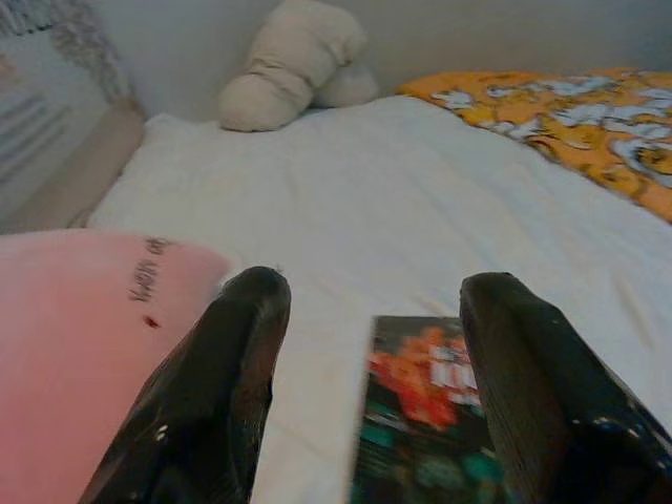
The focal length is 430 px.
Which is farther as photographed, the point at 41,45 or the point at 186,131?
the point at 186,131

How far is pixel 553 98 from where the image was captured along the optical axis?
101.3cm

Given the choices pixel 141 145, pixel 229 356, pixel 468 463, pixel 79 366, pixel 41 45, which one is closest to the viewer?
pixel 229 356

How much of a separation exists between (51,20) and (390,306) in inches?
31.99

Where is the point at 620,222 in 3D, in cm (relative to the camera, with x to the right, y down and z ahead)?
(35.5, -4.1, 53.1)

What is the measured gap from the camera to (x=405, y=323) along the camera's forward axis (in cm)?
38.2

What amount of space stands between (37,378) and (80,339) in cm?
3.0

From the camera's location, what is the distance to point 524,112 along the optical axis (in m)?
0.92

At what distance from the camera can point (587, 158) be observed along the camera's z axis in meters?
0.68

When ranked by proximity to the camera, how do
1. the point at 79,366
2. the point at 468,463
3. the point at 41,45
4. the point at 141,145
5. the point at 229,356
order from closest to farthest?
the point at 229,356 < the point at 79,366 < the point at 468,463 < the point at 41,45 < the point at 141,145

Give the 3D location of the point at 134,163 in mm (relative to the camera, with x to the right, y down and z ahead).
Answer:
(-396, -176, 817)

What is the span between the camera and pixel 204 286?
0.34 m

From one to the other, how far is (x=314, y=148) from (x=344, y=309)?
0.48 metres

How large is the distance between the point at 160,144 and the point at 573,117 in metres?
0.87

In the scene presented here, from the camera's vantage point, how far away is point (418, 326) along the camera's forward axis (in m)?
0.38

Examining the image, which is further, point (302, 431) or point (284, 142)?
point (284, 142)

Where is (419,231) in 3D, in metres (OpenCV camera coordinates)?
(0.101, -0.029, 0.537)

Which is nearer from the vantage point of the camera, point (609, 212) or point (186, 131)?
point (609, 212)

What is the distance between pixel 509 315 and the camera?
80 mm

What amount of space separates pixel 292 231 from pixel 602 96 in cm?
90.4

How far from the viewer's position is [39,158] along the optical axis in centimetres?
60.0

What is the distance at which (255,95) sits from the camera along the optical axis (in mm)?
911

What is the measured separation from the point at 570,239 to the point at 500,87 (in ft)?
2.53
